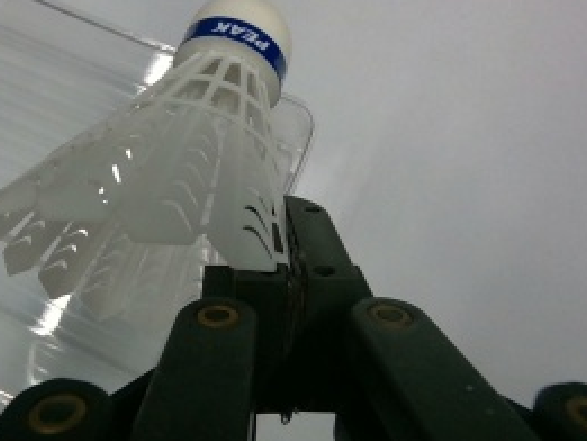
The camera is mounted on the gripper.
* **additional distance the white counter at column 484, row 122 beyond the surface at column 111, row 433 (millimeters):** 218
